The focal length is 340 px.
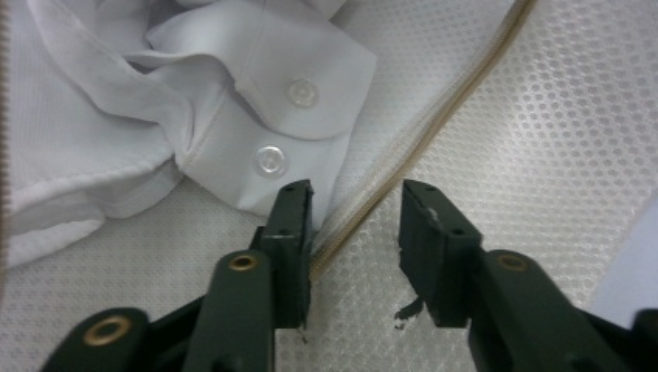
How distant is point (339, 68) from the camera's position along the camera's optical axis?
0.15 meters

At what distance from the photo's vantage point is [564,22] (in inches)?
5.76

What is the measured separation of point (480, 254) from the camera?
71mm

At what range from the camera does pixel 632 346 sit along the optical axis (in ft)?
0.19

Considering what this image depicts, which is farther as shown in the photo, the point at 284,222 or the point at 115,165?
the point at 115,165

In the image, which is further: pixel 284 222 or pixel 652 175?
pixel 652 175

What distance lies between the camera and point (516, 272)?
2.59 inches

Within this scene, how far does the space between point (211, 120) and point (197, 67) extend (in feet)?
0.07

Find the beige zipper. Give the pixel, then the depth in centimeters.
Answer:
(435, 126), 14.5 centimeters

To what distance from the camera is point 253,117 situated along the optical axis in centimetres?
13.8

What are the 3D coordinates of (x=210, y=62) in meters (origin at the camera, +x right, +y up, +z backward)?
(-0.045, 0.047, -0.127)

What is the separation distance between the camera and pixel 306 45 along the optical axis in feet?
0.47

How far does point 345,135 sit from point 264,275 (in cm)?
9.0

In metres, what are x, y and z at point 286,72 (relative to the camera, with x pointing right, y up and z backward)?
(-0.018, 0.047, -0.139)

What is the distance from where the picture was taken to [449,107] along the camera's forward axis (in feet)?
0.48

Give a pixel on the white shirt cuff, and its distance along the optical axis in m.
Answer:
[272, 117], 0.138 m

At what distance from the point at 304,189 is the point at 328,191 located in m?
0.04

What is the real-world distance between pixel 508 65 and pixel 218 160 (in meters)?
0.13

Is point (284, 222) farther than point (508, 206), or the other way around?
point (508, 206)
